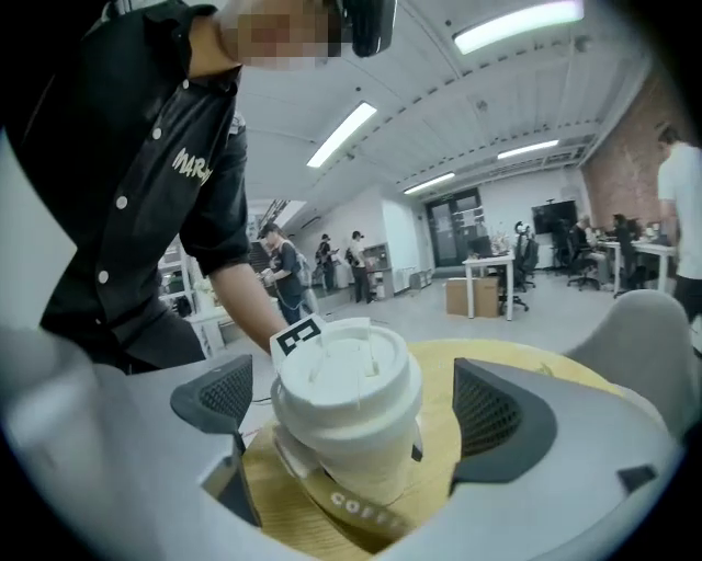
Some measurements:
the spot at 313,137 distance to camera: 6.7ft
farther item, the spot at 467,317 vs the spot at 417,274: The spot at 417,274
relative depth the spot at 359,206 wrt the spot at 260,168: 6.2ft
viewer distance to the spot at 374,287: 13.3ft
